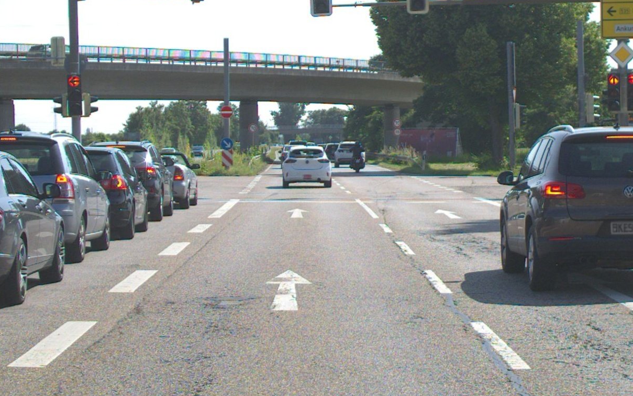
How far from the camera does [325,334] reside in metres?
14.0

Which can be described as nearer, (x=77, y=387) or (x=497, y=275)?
(x=77, y=387)

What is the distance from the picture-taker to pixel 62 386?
36.5 feet

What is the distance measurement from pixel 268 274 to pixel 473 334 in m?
6.35

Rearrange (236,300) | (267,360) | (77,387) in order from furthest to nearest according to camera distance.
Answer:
(236,300), (267,360), (77,387)

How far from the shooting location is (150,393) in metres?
10.9

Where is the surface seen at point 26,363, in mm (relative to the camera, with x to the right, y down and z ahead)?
(-1944, 1102, 12069)

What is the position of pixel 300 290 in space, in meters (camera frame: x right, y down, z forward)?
(-0.17, 0.93, 18.28)

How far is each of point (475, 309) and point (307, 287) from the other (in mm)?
2722

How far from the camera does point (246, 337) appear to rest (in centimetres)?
1390

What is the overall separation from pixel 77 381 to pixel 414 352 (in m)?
2.70

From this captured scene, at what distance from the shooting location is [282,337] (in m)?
13.8

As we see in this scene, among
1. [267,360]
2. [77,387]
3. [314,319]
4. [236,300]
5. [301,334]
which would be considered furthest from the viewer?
[236,300]

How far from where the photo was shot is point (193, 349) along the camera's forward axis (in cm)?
1310

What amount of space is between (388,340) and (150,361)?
209cm

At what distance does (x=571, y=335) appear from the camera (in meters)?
14.1

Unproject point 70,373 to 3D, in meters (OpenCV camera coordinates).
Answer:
(-1.60, 1.14, 11.73)

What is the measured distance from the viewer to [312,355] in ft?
41.5

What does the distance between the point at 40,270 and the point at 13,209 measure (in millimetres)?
982

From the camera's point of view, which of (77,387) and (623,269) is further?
(623,269)

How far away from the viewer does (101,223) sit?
2293 centimetres

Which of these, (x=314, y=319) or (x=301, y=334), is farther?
(x=314, y=319)

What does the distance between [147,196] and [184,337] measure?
14496mm
